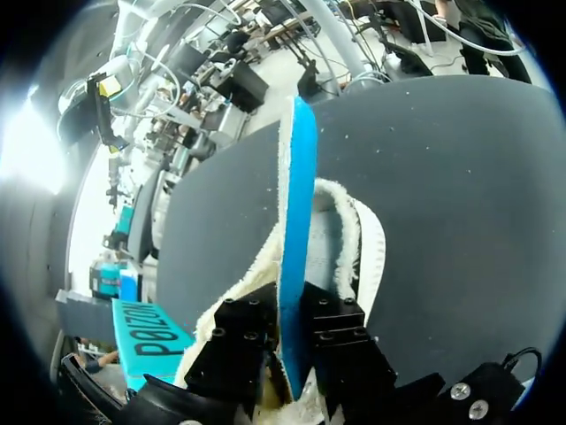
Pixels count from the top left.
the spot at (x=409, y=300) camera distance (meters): 0.116
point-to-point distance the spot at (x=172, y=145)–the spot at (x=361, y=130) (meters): 4.121
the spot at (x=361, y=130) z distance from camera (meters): 0.183
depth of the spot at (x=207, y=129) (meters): 1.627
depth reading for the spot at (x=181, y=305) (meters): 0.323
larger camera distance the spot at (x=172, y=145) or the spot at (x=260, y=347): spot at (x=172, y=145)
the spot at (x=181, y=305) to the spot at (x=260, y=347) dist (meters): 0.367
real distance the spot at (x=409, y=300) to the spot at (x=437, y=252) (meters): 0.044
